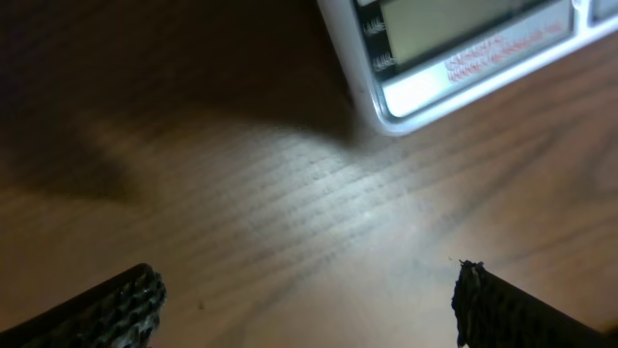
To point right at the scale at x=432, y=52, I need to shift thirty-seven millimetres to the right and sixty-four millimetres up.
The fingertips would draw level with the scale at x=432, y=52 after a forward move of twenty-nine millimetres.
